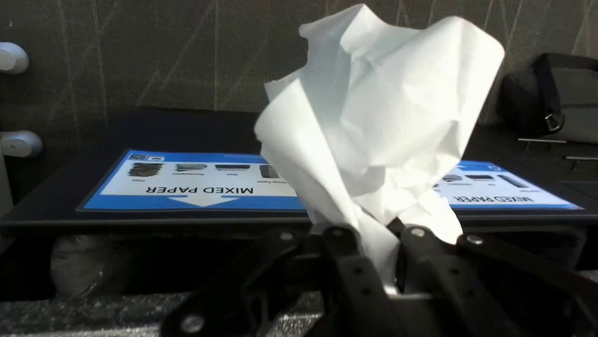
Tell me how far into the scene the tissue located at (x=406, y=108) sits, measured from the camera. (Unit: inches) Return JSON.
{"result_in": 5.0}
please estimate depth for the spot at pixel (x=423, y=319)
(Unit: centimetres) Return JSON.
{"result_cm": 8.3}
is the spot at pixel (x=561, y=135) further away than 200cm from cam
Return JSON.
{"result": false}
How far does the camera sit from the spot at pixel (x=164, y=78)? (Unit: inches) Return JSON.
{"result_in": 38.5}
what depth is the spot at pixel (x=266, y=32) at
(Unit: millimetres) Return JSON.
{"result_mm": 981}
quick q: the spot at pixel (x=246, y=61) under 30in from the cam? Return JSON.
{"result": false}
